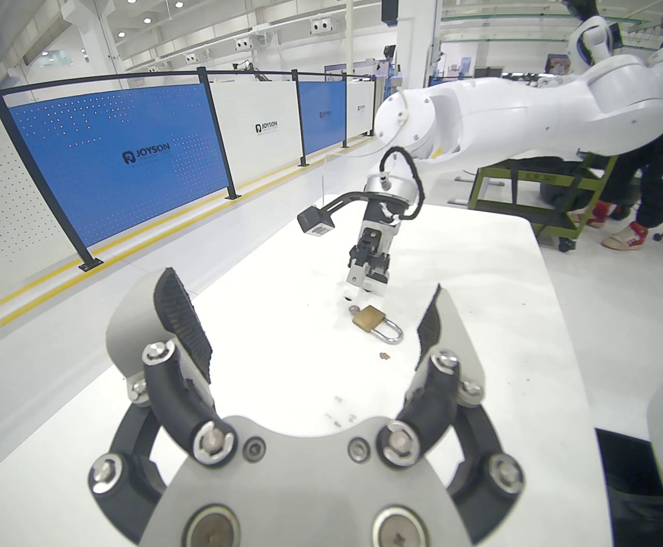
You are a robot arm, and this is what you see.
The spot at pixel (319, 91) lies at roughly 338 centimetres from the camera.
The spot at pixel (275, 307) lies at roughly 43 centimetres from the camera.
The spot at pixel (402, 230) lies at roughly 62 centimetres from the camera.
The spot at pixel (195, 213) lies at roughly 234 centimetres from the camera.
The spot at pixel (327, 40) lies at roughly 452 centimetres from the camera.
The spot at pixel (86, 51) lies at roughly 289 centimetres from the camera.
